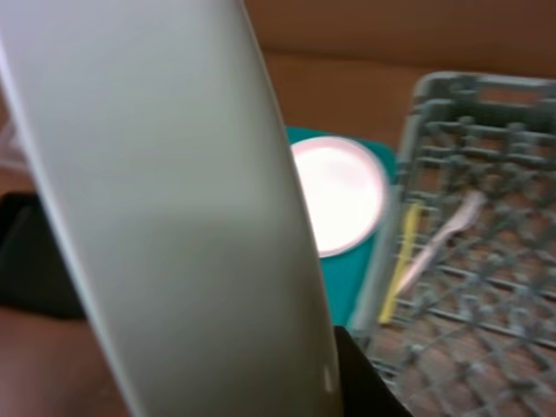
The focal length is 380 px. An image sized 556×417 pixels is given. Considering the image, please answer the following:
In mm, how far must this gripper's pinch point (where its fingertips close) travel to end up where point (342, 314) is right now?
385

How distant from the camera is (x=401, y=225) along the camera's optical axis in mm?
439

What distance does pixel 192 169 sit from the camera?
0.218 feet

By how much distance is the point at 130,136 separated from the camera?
0.210 feet

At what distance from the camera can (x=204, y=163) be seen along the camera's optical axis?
6.7 cm

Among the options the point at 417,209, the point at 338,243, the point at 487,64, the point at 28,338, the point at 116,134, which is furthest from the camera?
the point at 28,338

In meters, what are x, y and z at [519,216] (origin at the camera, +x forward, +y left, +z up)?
(0.431, -0.289, -0.009)

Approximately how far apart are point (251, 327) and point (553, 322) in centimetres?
44.0

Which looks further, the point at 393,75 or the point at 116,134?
the point at 393,75

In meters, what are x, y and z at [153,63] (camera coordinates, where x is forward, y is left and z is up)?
(0.065, 0.021, 0.025)

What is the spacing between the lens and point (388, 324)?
1.420 ft

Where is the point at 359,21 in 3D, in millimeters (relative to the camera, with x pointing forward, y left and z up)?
(563, -125, 285)

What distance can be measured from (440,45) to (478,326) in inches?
15.64

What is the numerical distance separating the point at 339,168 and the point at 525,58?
300mm

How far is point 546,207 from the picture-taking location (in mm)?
430

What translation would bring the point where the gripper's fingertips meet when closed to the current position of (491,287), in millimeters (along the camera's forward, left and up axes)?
(318, -238, -56)

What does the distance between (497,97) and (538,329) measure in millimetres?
271

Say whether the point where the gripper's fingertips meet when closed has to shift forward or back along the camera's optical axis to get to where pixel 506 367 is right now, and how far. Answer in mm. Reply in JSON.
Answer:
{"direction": "forward", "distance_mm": 283}

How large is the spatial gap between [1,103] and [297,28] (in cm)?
64.4

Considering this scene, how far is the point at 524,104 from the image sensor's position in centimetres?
43.6

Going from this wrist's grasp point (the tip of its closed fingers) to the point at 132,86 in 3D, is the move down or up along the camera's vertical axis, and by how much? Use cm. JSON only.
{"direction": "up", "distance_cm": 5.5}

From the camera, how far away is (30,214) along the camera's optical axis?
699 millimetres

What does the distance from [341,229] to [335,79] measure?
27.8cm

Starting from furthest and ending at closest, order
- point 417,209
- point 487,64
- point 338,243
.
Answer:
point 487,64 → point 338,243 → point 417,209

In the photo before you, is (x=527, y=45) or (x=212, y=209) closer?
(x=212, y=209)

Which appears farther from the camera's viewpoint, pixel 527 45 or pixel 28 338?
pixel 28 338

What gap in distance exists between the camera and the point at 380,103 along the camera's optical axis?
0.583 m
